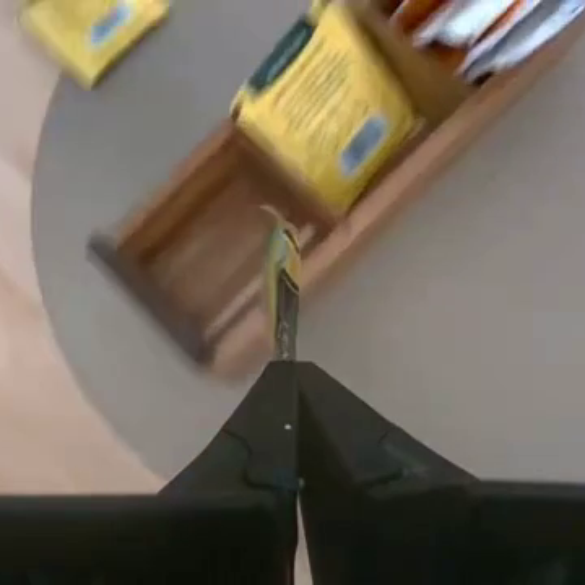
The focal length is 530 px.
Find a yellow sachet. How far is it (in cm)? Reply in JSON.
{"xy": [320, 106], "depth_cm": 23.3}
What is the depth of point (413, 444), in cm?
7.1
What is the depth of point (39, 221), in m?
0.289
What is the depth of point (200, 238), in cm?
26.5
